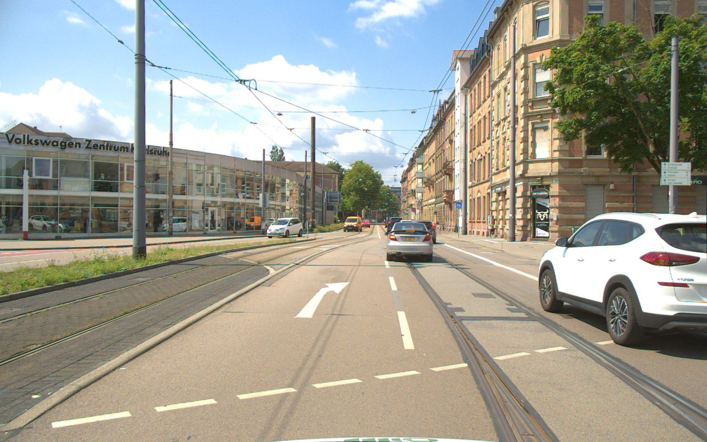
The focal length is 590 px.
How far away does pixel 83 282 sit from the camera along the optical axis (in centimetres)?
1322

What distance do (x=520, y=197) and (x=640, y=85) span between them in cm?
1170

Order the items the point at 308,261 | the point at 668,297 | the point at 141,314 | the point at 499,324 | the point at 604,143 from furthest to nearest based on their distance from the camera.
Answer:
the point at 604,143 > the point at 308,261 > the point at 141,314 > the point at 499,324 > the point at 668,297

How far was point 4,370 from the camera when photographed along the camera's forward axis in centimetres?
618

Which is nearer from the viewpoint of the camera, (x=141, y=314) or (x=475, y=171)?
(x=141, y=314)

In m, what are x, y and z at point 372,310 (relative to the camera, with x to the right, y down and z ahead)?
(0.22, 1.54, 10.32)

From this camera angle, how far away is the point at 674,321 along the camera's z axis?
665 centimetres

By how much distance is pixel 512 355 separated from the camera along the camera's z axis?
696cm

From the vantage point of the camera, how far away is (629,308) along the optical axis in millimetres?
7529

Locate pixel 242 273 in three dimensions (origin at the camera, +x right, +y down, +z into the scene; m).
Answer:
(-3.37, 1.55, 17.12)

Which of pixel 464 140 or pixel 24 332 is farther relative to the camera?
pixel 464 140

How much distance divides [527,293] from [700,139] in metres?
21.1

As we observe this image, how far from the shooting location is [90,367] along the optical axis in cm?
616

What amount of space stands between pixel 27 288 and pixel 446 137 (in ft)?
234

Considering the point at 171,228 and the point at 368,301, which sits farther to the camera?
the point at 171,228

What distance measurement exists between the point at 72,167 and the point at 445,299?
44.4 metres

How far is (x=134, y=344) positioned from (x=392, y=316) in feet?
13.4

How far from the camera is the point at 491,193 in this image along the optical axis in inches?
1887

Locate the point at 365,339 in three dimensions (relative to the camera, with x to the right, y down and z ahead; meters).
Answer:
(0.08, 1.54, 7.91)

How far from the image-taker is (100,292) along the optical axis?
1245 centimetres

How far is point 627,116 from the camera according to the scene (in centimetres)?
2785

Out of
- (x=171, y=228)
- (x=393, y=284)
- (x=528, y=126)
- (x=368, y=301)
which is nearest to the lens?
(x=368, y=301)

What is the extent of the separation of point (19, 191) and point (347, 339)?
46360mm
